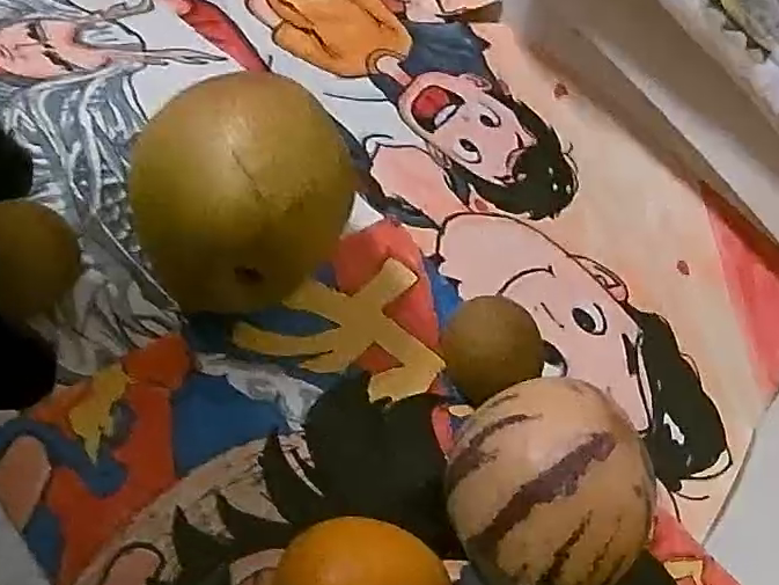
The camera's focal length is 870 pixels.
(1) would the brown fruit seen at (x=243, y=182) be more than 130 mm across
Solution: No.
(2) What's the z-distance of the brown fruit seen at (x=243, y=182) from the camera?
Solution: 18.1 cm.
